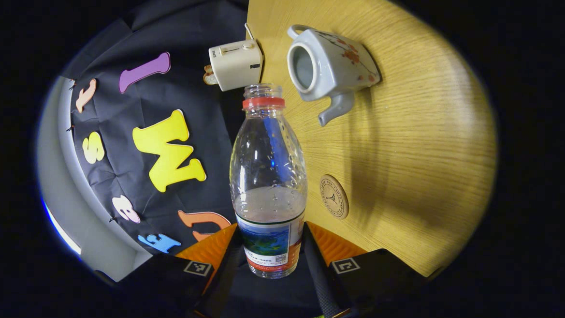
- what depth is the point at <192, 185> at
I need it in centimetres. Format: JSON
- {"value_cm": 59.6}
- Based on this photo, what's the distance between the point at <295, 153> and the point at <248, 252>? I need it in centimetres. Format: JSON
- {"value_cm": 10.6}
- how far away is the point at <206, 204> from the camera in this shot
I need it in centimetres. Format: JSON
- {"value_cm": 62.0}
